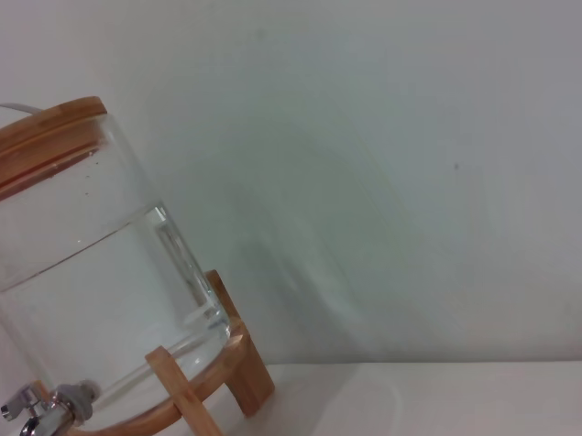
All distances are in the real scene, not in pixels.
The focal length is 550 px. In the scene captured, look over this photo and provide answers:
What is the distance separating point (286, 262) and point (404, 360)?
145 millimetres

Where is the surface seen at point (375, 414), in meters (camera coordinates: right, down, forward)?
(0.070, 0.164, 0.463)

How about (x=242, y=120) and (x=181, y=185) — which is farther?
(x=181, y=185)

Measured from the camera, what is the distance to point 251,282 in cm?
59.5

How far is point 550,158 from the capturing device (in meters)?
0.36

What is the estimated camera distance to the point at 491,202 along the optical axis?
396 mm

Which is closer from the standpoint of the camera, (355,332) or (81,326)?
(81,326)

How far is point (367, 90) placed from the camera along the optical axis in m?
0.41

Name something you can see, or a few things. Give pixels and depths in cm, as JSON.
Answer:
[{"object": "faucet", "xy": [29, 406], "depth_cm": 39.4}]

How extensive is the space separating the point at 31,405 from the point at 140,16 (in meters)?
0.34

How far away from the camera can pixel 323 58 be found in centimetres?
41.9

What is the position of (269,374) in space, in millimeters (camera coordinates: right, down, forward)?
(-23, 175, 621)

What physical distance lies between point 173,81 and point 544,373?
398 mm

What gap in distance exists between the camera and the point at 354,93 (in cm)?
41.8

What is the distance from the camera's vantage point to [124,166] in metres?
0.43

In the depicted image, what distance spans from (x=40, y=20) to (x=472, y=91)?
1.507ft

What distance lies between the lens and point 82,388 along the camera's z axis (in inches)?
16.30

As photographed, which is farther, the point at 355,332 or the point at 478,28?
the point at 355,332
